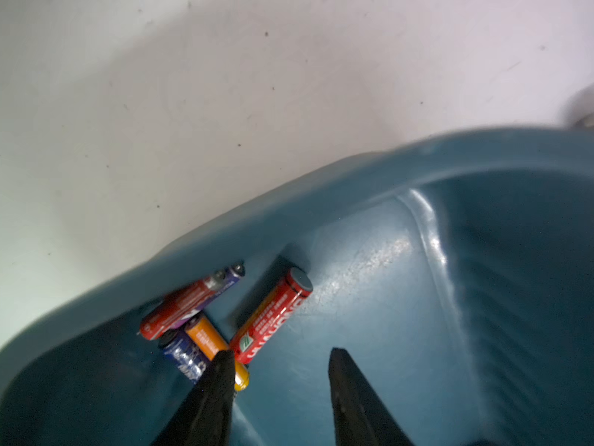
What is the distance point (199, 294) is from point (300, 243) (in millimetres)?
47

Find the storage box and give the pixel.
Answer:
(355, 185)

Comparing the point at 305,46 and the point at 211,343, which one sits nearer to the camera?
the point at 305,46

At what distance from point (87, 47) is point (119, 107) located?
0.065 ft

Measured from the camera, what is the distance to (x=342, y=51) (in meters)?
0.088

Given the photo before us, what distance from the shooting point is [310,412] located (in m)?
0.150

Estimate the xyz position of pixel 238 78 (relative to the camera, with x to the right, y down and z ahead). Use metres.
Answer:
(-0.022, -0.050, 0.090)

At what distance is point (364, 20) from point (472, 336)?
0.475 feet

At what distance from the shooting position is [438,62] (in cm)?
9.1

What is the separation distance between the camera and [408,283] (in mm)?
123

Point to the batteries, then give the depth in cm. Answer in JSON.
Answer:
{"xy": [270, 316], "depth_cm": 11.1}

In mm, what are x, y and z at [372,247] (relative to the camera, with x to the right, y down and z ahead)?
(34, 10, 115)

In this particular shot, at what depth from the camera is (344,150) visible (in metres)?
0.101

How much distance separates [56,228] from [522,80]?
7.73 inches

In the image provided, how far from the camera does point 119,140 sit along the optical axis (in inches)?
3.76

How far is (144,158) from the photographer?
9.8 cm

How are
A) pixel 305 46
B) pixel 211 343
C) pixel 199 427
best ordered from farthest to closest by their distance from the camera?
pixel 211 343 → pixel 305 46 → pixel 199 427

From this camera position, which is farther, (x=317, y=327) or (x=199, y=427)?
(x=317, y=327)

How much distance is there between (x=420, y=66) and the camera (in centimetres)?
9.1
